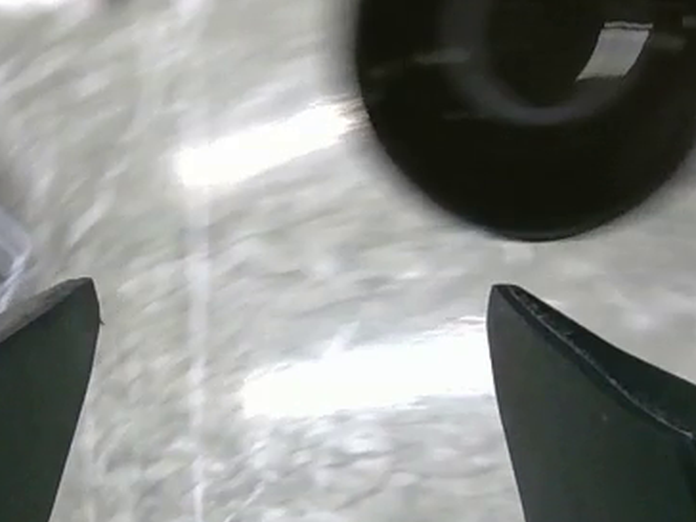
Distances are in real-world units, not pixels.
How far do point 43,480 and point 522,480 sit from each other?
0.260 ft

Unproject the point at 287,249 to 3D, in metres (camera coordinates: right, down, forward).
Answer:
(-0.028, -0.006, 0.350)

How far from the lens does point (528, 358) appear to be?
12.4 centimetres

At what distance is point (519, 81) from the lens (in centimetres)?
25.2

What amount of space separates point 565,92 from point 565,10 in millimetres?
26

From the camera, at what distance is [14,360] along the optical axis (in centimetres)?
11.0

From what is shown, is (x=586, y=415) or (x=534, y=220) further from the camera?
(x=534, y=220)

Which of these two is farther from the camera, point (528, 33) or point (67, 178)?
point (67, 178)

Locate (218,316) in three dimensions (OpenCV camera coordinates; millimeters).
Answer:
(-65, 27, 376)

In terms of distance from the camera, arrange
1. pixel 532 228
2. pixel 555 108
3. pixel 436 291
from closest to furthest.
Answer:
pixel 532 228 < pixel 555 108 < pixel 436 291

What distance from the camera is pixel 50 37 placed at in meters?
0.38

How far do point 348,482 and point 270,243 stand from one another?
0.12m

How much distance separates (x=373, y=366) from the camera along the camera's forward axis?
34.7 centimetres

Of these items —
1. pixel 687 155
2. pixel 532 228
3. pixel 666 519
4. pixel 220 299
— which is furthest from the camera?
pixel 220 299

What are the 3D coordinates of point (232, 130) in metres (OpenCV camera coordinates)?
(-0.054, -0.061, 0.346)

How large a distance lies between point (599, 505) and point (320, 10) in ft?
0.86

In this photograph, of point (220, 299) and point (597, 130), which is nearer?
point (597, 130)

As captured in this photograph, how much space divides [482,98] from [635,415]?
7.31 inches

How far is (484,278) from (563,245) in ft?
0.11

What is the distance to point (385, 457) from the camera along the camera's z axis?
1.169 feet

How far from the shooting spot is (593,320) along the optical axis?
30.2 cm

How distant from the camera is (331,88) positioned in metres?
0.32

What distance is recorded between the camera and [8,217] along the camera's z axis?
419 millimetres
